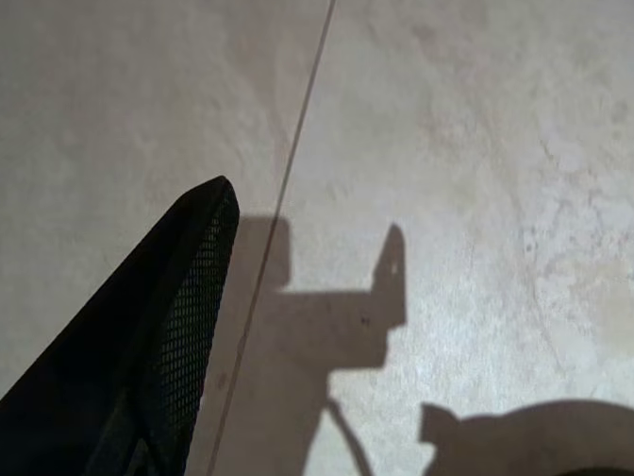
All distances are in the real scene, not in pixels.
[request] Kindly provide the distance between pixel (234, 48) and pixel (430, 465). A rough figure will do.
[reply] 32 centimeters
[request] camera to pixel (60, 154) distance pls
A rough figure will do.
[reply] 45 centimeters
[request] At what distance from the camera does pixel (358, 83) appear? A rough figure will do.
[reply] 45 centimeters
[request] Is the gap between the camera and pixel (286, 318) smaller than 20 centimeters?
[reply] no
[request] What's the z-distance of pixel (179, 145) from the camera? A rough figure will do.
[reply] 45 centimeters
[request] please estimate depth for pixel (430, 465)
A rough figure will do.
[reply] 41 centimeters
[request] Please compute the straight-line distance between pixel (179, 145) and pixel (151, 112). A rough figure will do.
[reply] 3 centimeters
